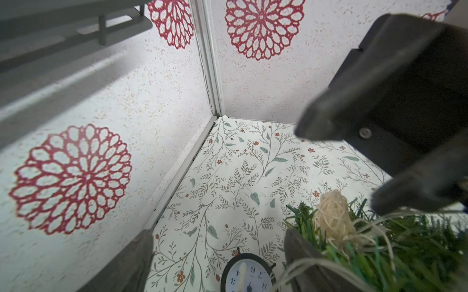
Operator: Q: in the end effector's frame, how should the end effector translate to align with the small clock? A rough figure will do.
Robot: Right: 4 cm, down: 20 cm.
Operator: Along the gripper's pointing direction, how far is the fingertip plane from the small clock? A rough figure will do.
Robot: 8 cm.
